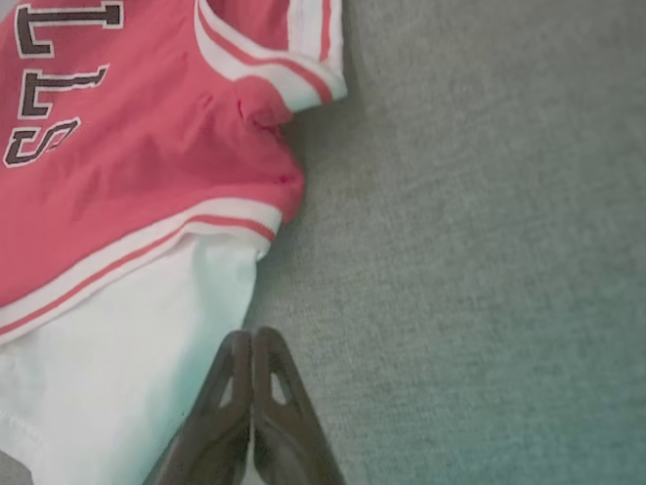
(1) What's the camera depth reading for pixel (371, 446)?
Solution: 13.0 cm
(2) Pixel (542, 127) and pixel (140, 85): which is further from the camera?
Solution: pixel (140, 85)
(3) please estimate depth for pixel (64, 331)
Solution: 19.1 cm
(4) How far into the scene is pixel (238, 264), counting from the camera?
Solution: 15.3 cm
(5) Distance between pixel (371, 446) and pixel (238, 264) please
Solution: 6.8 cm
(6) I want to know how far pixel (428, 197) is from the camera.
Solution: 14.3 cm
